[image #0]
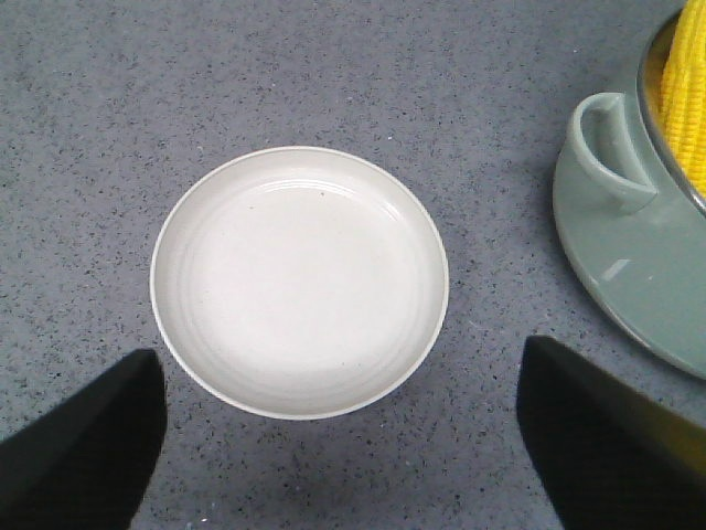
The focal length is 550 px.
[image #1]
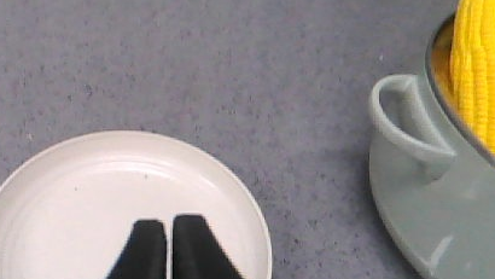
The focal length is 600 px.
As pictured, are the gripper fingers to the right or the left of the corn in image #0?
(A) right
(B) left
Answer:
B
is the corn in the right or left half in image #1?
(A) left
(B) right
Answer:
B
